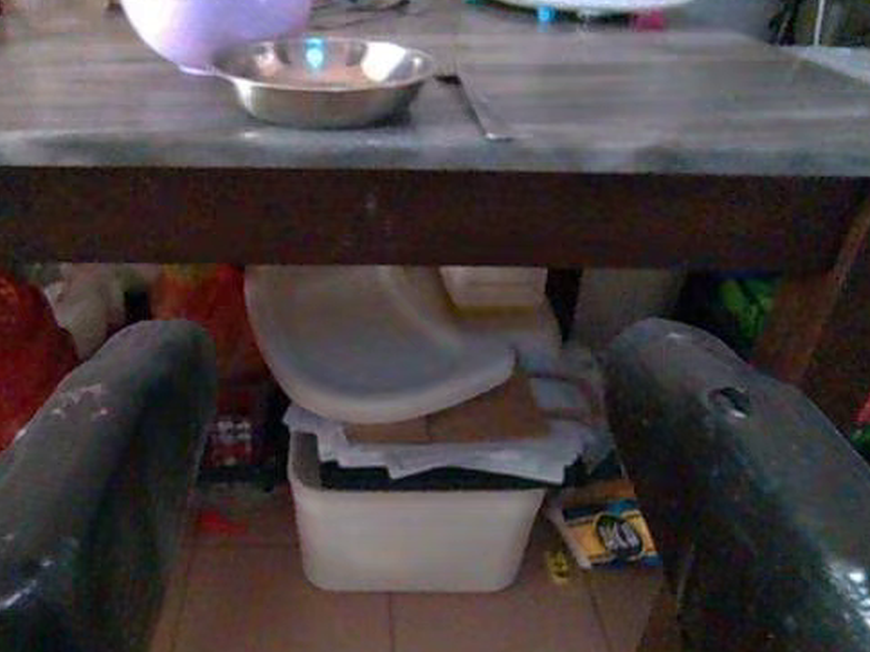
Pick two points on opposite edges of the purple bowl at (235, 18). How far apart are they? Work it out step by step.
Physical span: about 12.7 cm
Edges: (126, 18), (308, 18)
Span in the image = 308 - 126 = 182 px
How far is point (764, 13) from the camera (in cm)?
94.5
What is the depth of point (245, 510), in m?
1.065
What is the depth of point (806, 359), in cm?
52.5
